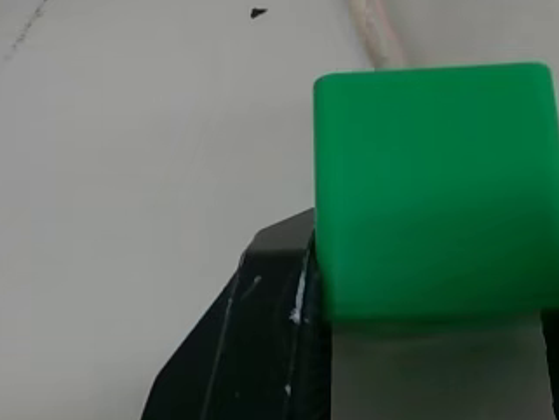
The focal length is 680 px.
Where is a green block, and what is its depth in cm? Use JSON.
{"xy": [444, 223], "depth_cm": 7.3}
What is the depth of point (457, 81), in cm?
7.8
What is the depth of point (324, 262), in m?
0.074
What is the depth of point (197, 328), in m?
0.068
